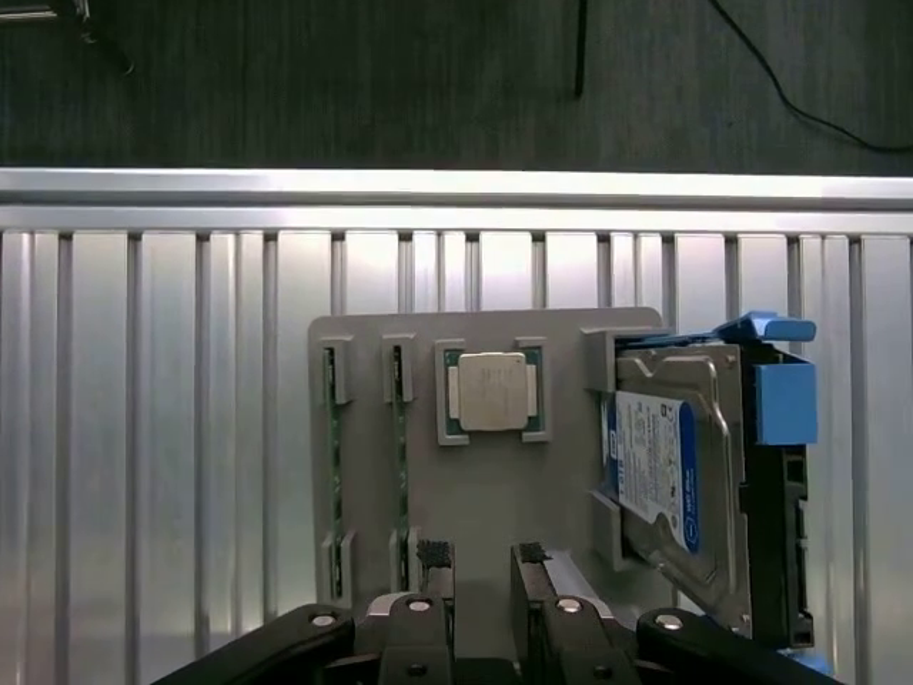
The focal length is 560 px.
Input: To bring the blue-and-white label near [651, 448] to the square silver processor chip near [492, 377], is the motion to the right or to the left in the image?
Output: left
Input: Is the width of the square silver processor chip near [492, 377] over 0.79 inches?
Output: Yes.
